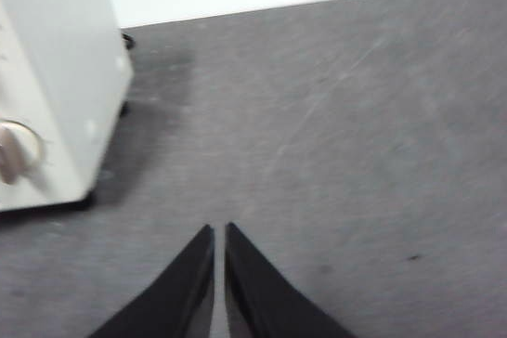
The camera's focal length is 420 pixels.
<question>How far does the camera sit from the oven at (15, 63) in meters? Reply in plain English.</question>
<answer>The scene depth at the oven at (15, 63) is 0.237 m.</answer>
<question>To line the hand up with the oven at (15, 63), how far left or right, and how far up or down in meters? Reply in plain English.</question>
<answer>Lining up the fingers on the oven at (15, 63) means moving them 0.114 m to the left and 0.025 m up.</answer>
